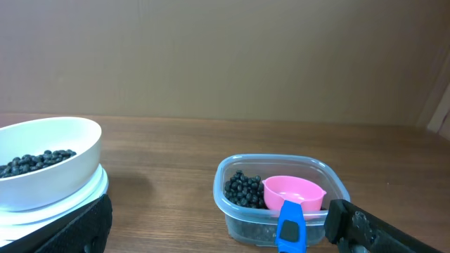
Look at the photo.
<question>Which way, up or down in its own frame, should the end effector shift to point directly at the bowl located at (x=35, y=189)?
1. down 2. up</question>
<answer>1.</answer>
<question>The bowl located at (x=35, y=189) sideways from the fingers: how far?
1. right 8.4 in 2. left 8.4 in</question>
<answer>2.</answer>
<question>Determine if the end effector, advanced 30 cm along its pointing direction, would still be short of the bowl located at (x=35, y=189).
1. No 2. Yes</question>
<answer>1.</answer>
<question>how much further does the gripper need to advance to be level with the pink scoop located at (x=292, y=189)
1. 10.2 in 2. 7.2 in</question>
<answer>2.</answer>
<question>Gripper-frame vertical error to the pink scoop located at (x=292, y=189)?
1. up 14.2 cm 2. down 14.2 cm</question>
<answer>2.</answer>
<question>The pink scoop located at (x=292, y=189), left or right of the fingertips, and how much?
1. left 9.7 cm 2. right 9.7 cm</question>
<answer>2.</answer>
